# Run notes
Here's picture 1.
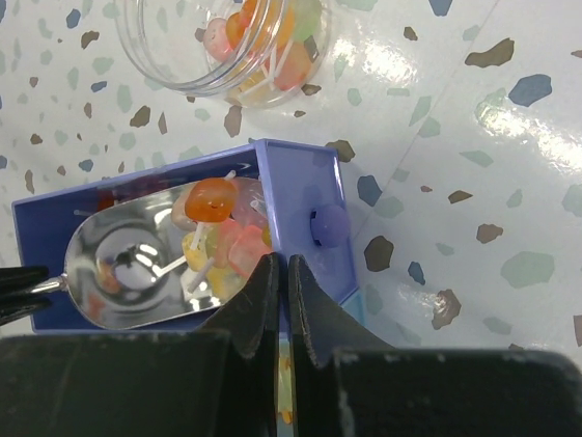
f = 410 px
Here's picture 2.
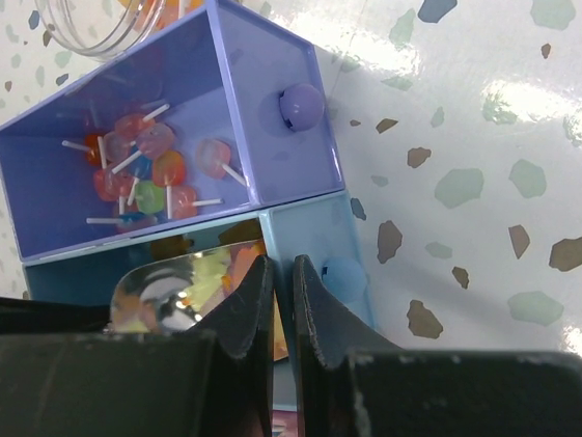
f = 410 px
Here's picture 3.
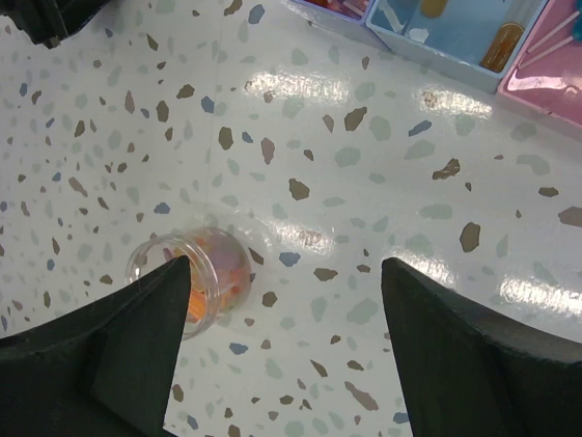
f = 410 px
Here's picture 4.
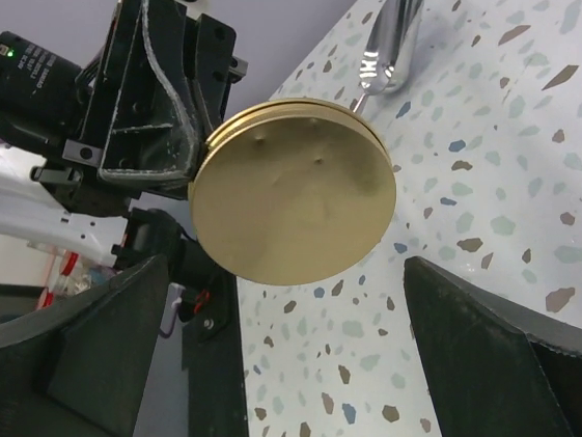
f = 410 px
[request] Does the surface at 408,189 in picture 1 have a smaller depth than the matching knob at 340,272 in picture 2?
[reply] no
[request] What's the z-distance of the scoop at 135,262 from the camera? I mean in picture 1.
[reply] 8.0 inches
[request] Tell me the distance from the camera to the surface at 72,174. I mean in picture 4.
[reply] 12.6 inches
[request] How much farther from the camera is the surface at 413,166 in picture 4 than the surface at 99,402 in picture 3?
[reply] 12.5 inches
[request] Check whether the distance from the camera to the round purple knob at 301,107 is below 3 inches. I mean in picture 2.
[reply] no
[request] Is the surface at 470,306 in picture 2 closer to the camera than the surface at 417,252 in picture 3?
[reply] yes
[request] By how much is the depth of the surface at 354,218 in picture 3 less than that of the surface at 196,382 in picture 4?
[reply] 8.8 inches
